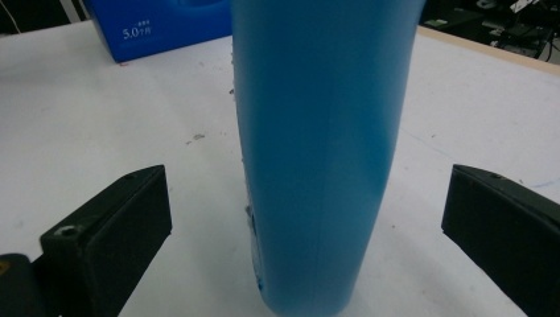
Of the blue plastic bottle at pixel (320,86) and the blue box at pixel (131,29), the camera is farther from the blue box.
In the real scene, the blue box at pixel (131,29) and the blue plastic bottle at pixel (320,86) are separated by 35.2 cm, point to point.
